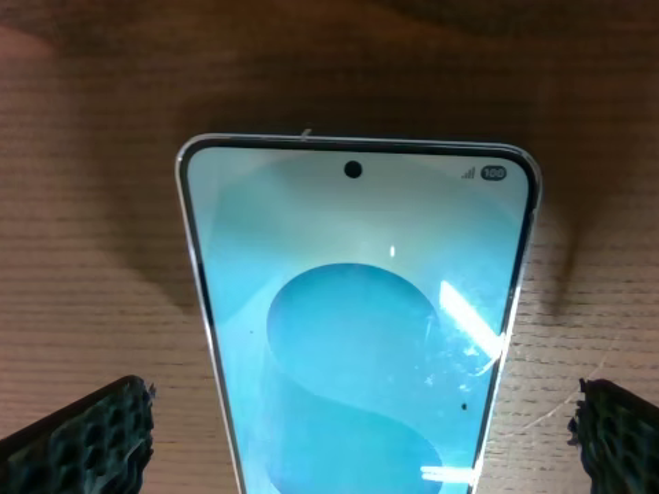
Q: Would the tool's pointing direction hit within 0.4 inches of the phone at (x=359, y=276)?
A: no
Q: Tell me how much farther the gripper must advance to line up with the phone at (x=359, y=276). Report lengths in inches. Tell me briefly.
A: Still 0.5 inches.
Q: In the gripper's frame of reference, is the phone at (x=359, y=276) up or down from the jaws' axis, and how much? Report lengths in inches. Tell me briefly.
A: Move the gripper 1.0 inches up.
